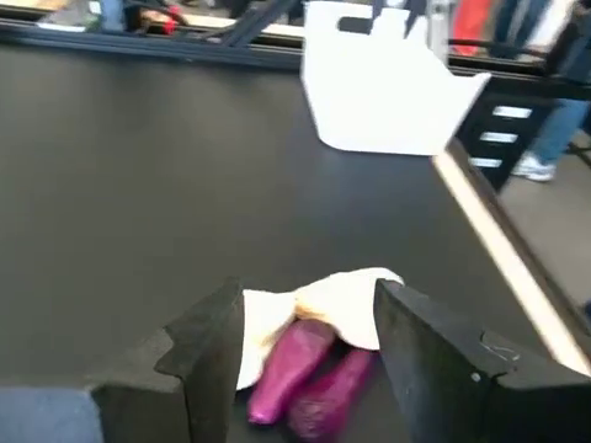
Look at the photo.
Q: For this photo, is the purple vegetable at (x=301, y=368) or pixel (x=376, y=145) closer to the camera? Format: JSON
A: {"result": "purple vegetable at (x=301, y=368)"}
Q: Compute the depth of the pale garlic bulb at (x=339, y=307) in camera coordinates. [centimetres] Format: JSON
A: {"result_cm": 20}
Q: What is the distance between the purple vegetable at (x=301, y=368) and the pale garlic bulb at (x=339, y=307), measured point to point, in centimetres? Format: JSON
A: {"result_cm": 4}
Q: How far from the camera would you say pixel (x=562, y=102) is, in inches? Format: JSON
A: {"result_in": 22}
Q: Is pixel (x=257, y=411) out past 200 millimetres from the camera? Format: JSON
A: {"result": false}
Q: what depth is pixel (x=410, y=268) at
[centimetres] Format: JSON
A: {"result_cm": 28}
